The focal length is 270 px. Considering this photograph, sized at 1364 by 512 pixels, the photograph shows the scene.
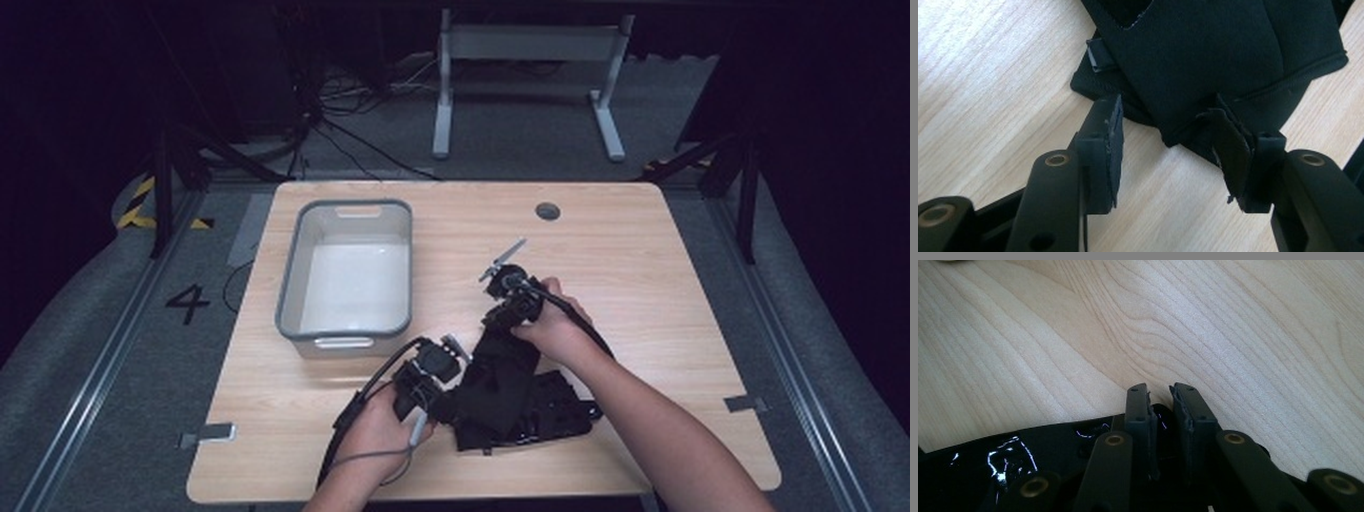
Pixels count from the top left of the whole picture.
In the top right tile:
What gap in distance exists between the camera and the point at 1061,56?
11.4 centimetres

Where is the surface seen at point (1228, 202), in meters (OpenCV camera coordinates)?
(0.041, 0.036, 0.126)

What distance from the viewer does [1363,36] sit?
0.150m

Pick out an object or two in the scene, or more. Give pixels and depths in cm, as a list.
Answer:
- black fabric (1210, 46): 10.9 cm

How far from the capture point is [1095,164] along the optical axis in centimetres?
7.7

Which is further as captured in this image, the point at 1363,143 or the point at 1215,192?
the point at 1363,143

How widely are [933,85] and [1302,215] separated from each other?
129mm

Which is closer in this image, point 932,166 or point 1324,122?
point 932,166

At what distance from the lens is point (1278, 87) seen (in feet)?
0.388

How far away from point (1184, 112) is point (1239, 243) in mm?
78

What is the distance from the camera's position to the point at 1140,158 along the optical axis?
0.405 feet

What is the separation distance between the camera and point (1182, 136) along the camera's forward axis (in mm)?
111

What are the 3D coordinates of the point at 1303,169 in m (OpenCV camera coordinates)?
(0.041, 0.011, 0.067)

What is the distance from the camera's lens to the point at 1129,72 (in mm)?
103

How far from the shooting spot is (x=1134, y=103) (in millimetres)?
107

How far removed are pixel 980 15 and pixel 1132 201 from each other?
0.326 feet

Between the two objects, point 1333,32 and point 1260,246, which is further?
point 1260,246

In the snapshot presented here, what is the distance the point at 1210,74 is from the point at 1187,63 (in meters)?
0.011
